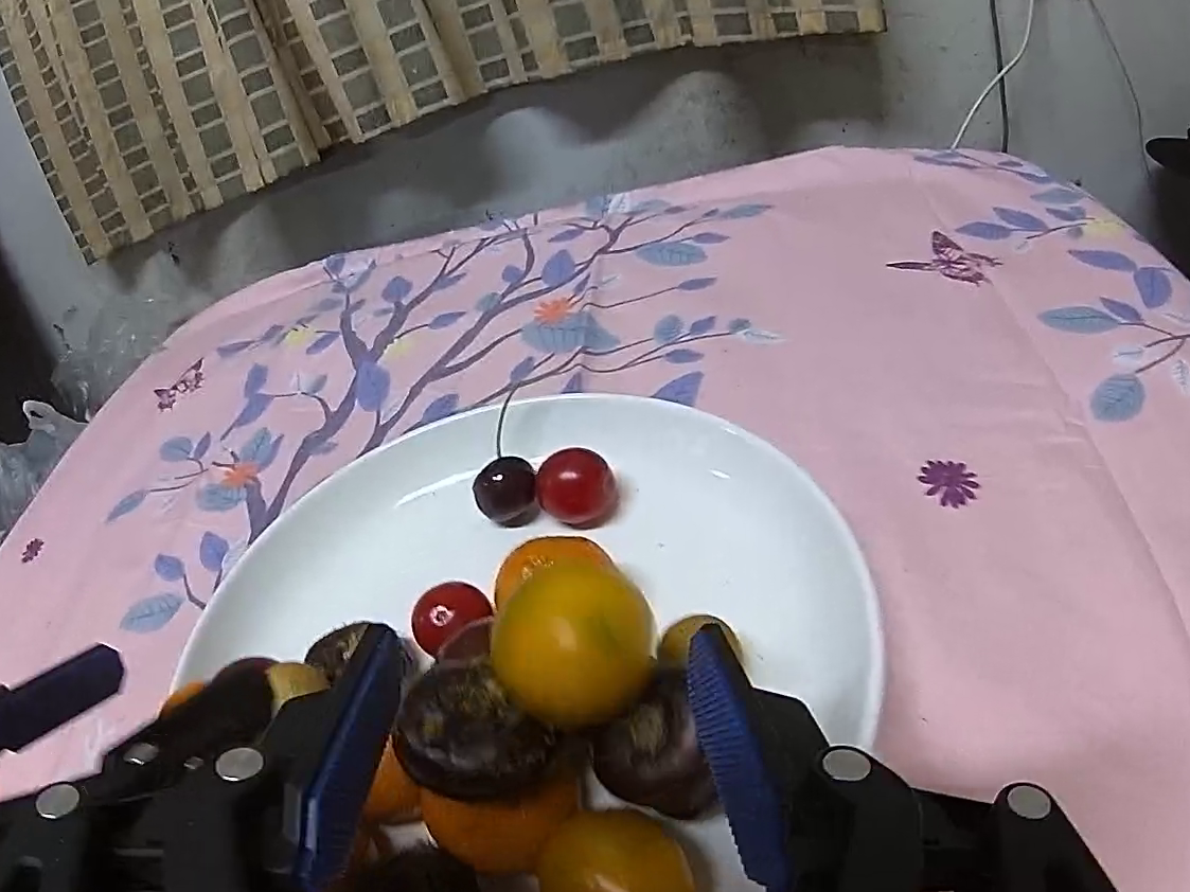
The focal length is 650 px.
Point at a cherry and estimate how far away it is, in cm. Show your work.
Location: (574, 481)
Endpoints: (535, 486), (616, 486)
Apparent size = 616 − 535 = 81 px
True size ≈ 3.2 cm
Distance from the camera = focal length × true size ÷ apparent size = 650 × 3.2 ÷ 81 = 25.7 cm
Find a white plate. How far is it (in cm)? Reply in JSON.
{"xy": [722, 523], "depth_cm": 23.9}
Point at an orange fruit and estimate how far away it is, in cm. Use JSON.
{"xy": [492, 835], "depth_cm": 15.1}
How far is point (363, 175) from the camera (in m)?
0.95
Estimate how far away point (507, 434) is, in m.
0.30
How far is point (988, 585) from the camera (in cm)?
19.1
